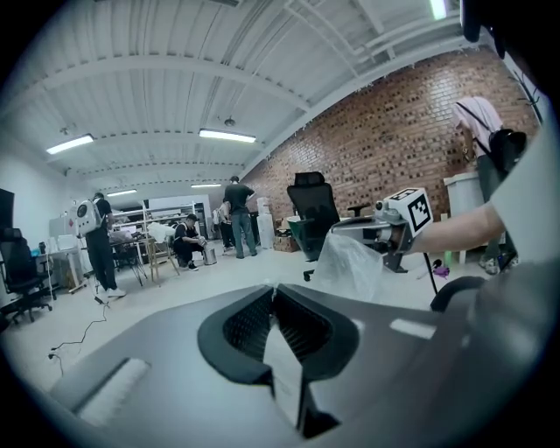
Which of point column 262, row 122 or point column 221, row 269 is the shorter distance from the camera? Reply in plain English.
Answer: Point column 221, row 269, I think.
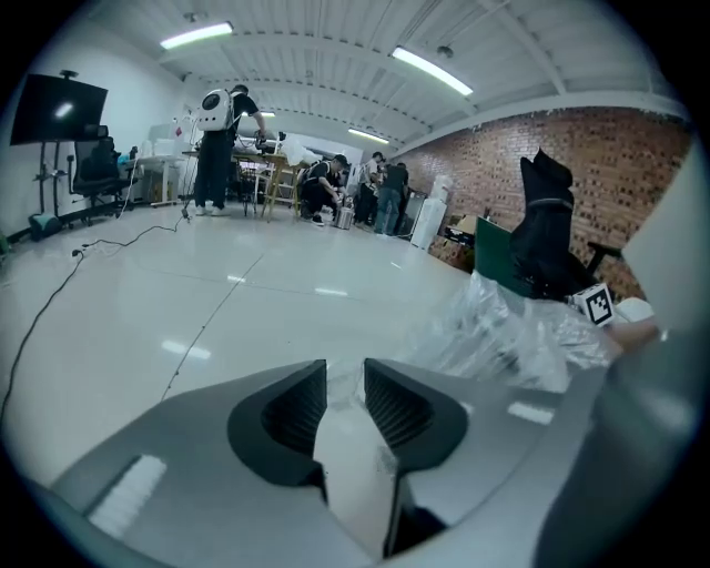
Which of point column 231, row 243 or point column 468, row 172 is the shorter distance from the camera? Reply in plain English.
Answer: Point column 231, row 243, I think.
